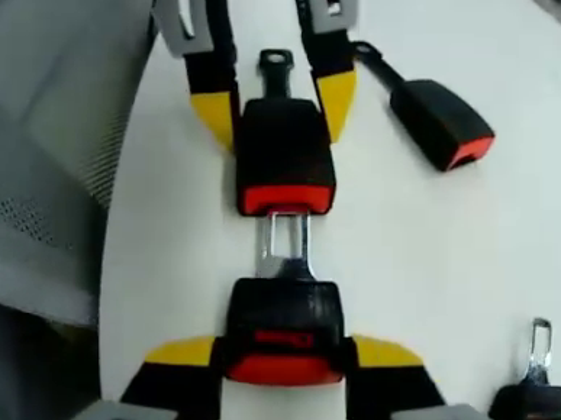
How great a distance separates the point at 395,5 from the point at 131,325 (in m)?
0.460

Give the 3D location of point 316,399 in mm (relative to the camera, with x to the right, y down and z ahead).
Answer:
(17, 88, 123)

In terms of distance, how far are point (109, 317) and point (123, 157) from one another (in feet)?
0.342

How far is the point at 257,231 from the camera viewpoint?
0.535ft

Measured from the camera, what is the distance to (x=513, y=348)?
0.434ft

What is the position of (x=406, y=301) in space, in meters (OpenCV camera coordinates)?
(0.067, 0.049, 0.147)

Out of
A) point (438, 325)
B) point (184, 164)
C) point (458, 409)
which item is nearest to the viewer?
point (458, 409)

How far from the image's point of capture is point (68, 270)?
0.138 meters

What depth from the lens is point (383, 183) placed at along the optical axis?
18.2cm

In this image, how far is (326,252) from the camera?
0.521 ft

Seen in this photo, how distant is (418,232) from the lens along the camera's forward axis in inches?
6.59

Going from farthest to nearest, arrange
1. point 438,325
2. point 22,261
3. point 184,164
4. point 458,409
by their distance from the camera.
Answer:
point 184,164
point 438,325
point 22,261
point 458,409

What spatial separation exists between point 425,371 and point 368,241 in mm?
92

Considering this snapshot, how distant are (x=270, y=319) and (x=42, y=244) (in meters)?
0.123

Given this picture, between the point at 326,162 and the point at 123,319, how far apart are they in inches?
5.17

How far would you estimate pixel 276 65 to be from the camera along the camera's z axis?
8.68 inches

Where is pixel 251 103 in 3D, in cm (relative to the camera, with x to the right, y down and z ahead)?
(-1.7, -6.5, 17.9)

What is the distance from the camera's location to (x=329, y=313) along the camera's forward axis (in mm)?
122

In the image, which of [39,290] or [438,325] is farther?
[438,325]

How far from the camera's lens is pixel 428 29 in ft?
0.995

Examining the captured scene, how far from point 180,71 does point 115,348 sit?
8.32 inches

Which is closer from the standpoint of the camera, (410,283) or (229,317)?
(229,317)

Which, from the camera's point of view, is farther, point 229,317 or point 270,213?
point 270,213
